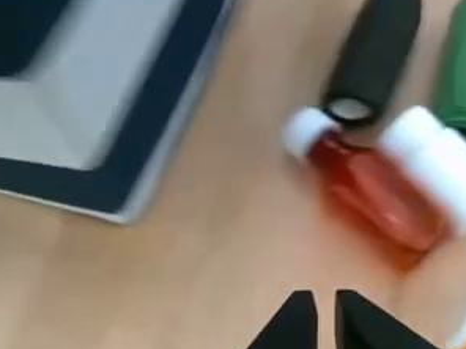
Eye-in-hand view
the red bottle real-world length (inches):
4
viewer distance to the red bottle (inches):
11
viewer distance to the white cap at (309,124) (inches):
12
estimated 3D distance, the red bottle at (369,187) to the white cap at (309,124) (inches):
2
